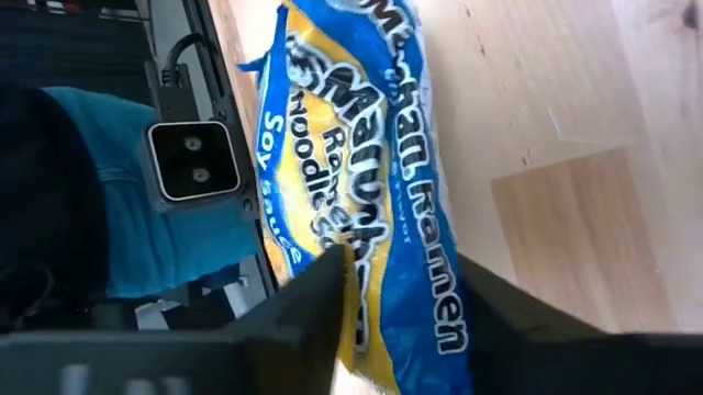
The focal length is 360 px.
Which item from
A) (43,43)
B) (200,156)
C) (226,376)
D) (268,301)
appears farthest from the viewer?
(43,43)

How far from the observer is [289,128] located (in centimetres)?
9.6

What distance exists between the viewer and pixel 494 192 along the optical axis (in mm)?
112

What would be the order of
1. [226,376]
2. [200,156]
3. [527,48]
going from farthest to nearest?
[200,156], [527,48], [226,376]

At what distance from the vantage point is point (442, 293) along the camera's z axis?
74 millimetres

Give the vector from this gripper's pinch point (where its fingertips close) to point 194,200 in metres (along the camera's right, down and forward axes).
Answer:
(-0.097, -0.018, 0.079)

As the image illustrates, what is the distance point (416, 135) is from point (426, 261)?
26 millimetres

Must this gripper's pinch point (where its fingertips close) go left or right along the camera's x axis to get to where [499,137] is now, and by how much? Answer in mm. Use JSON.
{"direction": "right", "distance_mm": 34}

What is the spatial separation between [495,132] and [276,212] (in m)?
0.072

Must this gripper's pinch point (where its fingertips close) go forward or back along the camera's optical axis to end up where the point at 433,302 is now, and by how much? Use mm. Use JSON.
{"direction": "back", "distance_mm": 36}

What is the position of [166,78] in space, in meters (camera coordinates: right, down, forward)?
(-0.113, -0.072, 0.208)

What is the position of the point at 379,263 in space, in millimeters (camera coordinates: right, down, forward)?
(5, 15, 81)

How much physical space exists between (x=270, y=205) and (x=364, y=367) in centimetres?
5.2

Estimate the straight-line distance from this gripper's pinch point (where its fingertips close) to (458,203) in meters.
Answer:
0.033

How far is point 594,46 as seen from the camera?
3.49 inches

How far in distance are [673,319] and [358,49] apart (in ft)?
0.331

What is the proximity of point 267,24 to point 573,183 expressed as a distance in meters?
0.159

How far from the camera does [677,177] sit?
0.082m

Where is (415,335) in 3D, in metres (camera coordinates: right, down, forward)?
(0.013, 0.029, 0.076)

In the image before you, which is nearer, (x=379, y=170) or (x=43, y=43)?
(x=379, y=170)

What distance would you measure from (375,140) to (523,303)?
4.5 cm

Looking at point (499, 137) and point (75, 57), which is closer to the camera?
point (499, 137)

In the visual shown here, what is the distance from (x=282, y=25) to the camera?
0.093 meters

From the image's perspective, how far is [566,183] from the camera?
0.321ft

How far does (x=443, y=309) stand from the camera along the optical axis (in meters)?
0.074

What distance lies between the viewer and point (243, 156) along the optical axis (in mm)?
208
